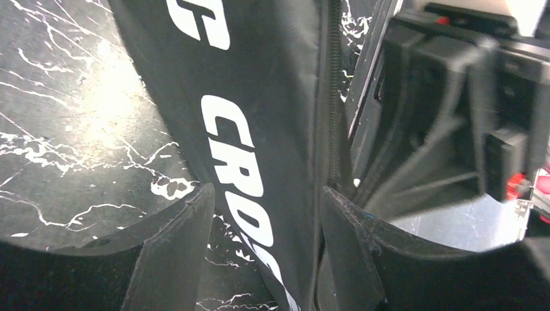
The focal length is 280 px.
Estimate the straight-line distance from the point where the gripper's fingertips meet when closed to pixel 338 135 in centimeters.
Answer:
5.2

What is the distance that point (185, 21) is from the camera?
197 mm

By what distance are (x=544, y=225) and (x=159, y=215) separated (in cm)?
107.5

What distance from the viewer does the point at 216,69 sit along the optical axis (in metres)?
0.19

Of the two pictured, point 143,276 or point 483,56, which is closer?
point 143,276

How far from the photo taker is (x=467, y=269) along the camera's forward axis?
0.141ft

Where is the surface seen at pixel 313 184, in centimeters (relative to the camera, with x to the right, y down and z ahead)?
(2.7, 1.6, 17.2)

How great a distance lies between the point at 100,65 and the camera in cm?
26.7

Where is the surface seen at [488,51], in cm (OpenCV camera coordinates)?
(8.2, -4.0, 10.4)

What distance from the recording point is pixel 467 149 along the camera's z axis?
142 millimetres

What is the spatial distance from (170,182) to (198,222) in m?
0.19

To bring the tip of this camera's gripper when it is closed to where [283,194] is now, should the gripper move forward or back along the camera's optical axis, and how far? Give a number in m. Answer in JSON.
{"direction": "forward", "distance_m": 0.049}

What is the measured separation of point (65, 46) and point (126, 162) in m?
0.12

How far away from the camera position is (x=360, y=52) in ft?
1.34

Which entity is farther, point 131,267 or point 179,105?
point 179,105

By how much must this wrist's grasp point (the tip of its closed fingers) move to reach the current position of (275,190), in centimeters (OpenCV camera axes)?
(0.6, 0.5, 5.5)

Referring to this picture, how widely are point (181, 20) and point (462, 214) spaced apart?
0.60 metres

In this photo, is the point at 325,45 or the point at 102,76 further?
the point at 102,76

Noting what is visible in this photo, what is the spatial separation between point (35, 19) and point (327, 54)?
0.27m

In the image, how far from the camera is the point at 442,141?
0.477 feet

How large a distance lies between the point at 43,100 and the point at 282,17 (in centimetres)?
23.7

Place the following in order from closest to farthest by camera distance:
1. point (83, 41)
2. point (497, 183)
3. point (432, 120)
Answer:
point (432, 120) → point (497, 183) → point (83, 41)

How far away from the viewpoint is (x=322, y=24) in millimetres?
135

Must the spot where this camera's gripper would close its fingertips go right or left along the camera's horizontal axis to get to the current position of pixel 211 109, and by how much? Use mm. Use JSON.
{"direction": "left", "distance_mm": 44}

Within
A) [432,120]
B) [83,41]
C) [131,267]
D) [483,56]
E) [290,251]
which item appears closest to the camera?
[131,267]

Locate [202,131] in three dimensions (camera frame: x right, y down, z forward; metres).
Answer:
(-0.059, -0.024, 0.248)

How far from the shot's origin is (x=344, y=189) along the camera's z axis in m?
0.17
